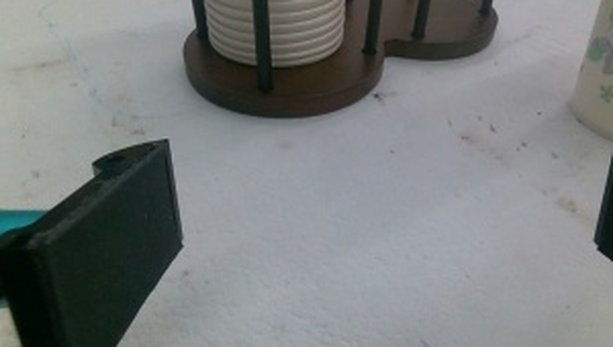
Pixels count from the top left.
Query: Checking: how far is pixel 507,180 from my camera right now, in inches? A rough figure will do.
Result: Approx. 7 inches
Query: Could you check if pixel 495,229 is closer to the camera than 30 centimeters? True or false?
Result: True
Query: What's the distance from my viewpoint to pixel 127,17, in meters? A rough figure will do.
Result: Approx. 0.29 meters
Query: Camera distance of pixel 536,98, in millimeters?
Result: Approx. 223 millimeters
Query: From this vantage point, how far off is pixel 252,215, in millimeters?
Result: Approx. 164 millimeters
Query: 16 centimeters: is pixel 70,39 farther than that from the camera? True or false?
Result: True
